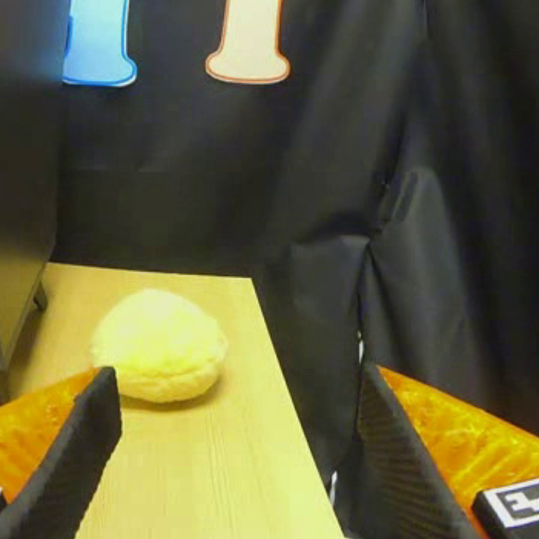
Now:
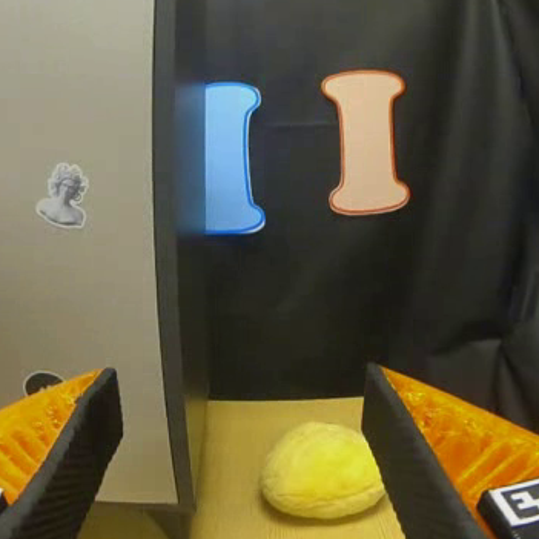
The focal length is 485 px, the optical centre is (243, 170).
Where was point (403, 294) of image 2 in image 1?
[270, 176]
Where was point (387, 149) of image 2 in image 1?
[273, 22]
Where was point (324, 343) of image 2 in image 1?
[180, 213]
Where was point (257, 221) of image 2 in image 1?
[126, 76]
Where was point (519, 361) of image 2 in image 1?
[385, 263]
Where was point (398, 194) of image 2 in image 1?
[278, 67]
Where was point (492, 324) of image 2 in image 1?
[359, 220]
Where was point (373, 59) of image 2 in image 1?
out of view
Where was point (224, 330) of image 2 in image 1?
[75, 188]
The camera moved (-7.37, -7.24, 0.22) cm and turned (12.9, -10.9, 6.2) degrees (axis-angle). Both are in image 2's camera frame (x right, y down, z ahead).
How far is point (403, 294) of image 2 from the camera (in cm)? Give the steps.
In image 1: (270, 176)
Lens distortion: too large to triangulate
Depth by eye ≈ 91.1 cm
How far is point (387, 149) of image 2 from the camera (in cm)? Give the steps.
In image 1: (273, 22)
Lens distortion: too large to triangulate
Depth by eye ≈ 90.6 cm
